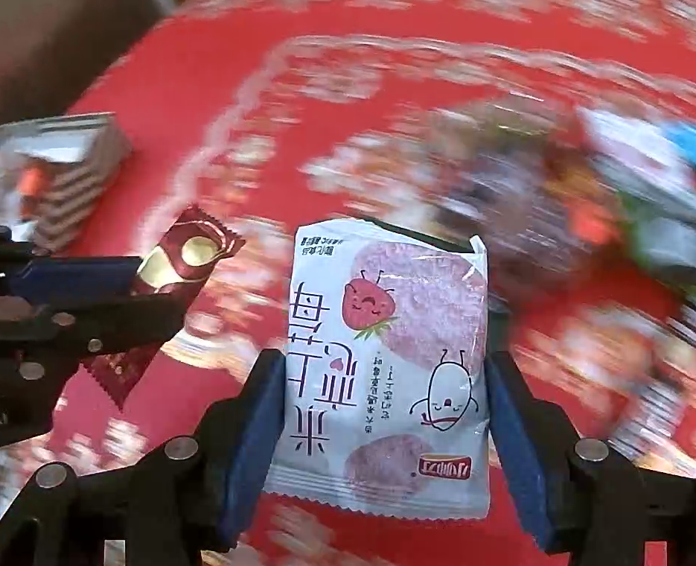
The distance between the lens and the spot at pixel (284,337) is 0.217 meters.
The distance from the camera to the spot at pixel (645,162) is 0.196 meters.
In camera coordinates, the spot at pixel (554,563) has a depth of 0.142 meters.
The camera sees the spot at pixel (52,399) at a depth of 0.099 meters.
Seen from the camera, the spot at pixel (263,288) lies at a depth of 0.234 meters.
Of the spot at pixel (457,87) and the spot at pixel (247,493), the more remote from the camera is the spot at pixel (457,87).
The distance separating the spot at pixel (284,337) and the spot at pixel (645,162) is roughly 0.205 meters.
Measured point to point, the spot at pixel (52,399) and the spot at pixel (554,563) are 0.180 meters apart.
